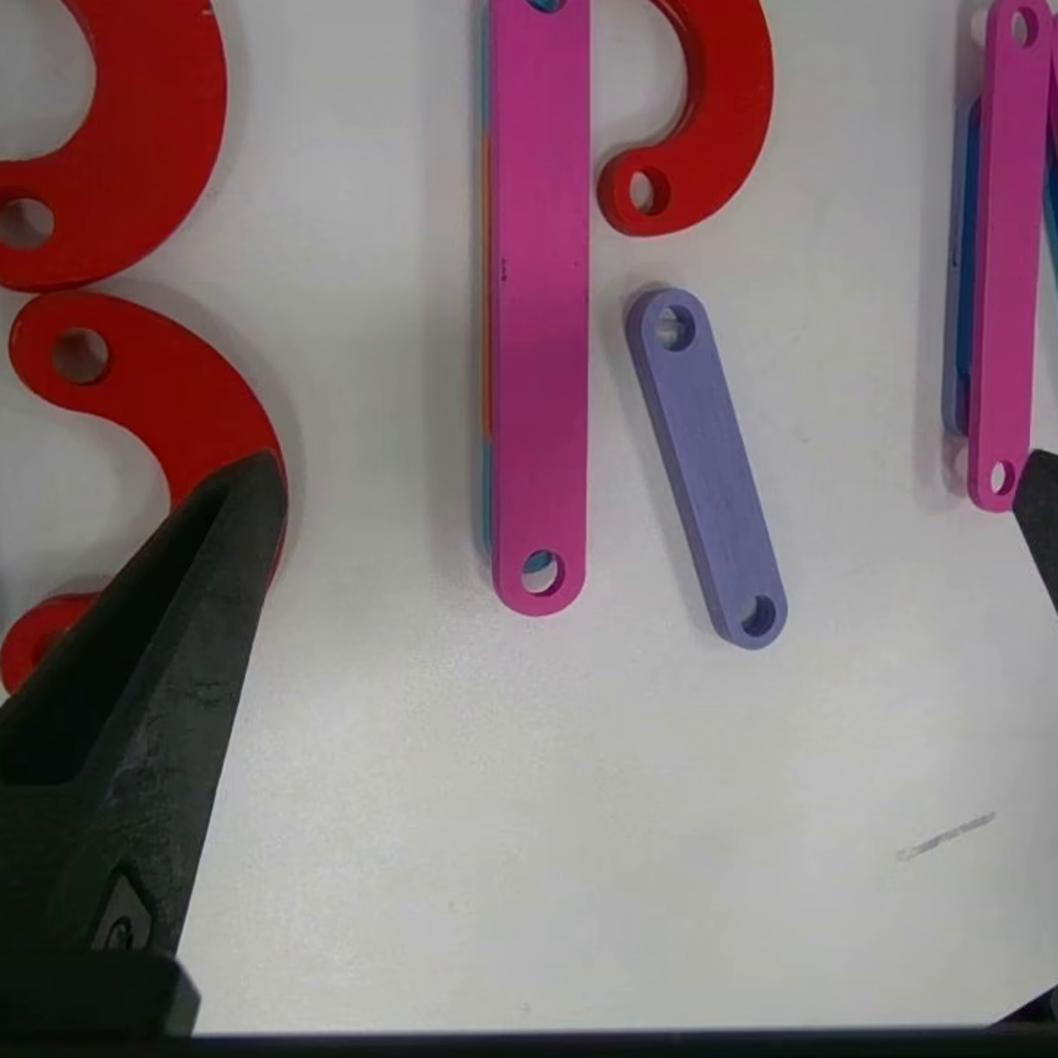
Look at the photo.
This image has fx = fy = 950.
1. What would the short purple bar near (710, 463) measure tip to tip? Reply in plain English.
Judging from the image, the short purple bar near (710, 463) is about 87 millimetres long.
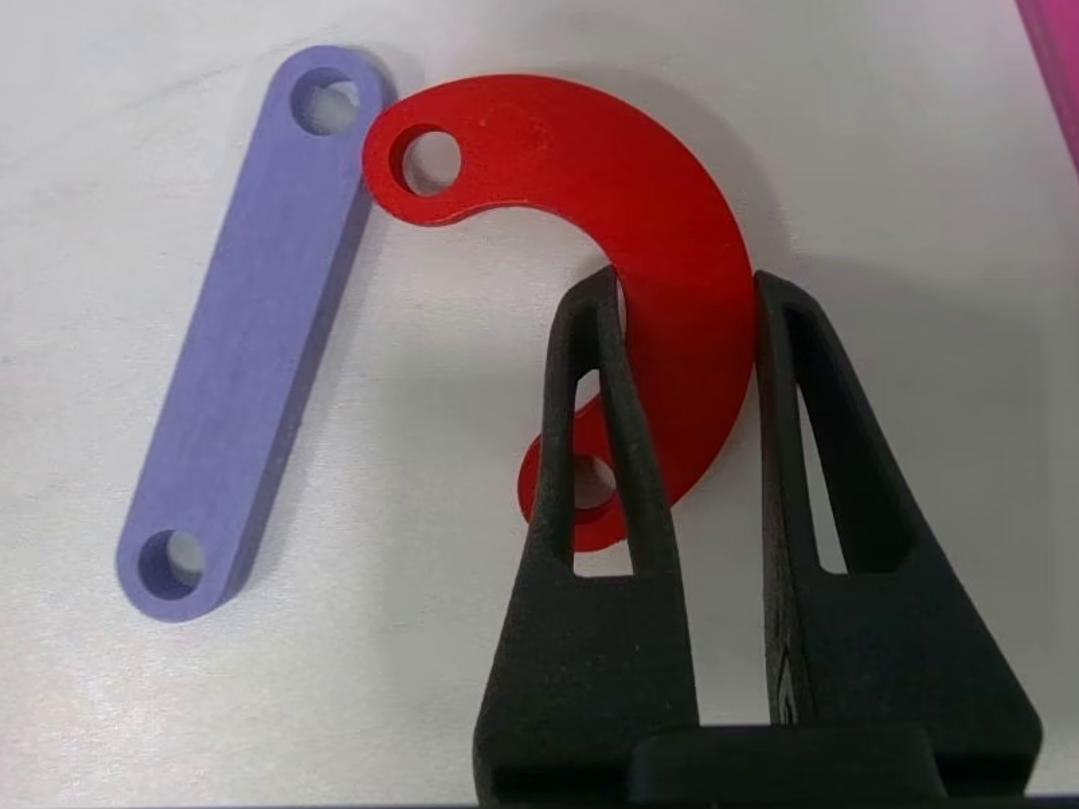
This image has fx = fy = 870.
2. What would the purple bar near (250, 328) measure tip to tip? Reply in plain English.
Judging from the image, the purple bar near (250, 328) is about 89 millimetres long.
